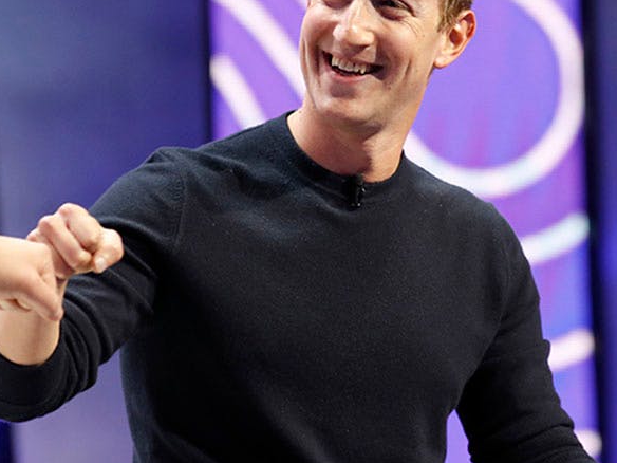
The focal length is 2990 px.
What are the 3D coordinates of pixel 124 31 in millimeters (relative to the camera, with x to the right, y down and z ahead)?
(-464, -505, 7562)

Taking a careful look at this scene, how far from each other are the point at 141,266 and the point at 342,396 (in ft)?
1.19

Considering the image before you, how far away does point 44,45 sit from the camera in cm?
733

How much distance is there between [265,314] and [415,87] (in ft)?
2.05

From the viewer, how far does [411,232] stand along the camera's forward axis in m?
4.63

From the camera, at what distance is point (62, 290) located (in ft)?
12.0

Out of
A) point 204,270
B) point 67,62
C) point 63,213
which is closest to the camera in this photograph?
point 63,213

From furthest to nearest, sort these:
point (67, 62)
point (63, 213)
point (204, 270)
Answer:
point (67, 62)
point (204, 270)
point (63, 213)

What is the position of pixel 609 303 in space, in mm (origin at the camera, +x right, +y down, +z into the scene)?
(832, 200, 8255)

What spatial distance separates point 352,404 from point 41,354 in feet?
2.34

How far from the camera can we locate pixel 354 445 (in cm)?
434

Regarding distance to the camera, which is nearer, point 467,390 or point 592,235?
point 467,390

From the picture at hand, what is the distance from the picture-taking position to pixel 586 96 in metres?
8.24

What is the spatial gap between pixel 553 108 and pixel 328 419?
4002mm

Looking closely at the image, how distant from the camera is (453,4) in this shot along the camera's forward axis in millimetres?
4869

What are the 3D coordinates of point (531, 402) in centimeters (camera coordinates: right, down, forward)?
(36, 28, 487)

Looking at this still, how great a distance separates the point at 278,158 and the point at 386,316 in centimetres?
32

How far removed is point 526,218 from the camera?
324 inches

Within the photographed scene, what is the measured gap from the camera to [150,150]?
7.65 meters

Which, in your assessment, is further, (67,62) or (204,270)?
(67,62)

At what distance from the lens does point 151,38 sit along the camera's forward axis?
25.1 ft

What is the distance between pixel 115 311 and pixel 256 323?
0.90 ft

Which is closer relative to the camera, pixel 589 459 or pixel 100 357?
pixel 100 357
